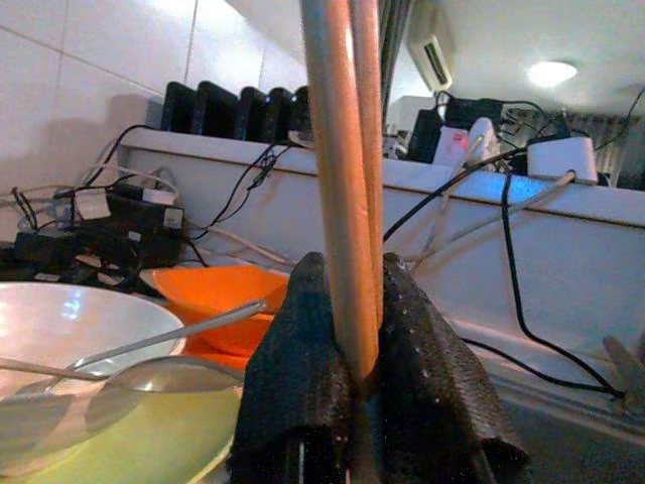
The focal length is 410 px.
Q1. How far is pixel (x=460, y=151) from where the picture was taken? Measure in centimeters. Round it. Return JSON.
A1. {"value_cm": 56}

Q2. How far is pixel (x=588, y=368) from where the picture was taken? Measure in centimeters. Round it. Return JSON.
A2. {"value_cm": 44}

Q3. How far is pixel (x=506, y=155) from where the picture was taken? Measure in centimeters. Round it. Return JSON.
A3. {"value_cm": 50}

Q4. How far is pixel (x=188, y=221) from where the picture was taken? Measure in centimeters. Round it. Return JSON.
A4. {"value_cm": 72}

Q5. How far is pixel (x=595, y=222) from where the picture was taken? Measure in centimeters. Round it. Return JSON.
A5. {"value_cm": 45}

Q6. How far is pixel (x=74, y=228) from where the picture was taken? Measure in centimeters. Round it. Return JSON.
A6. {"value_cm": 63}

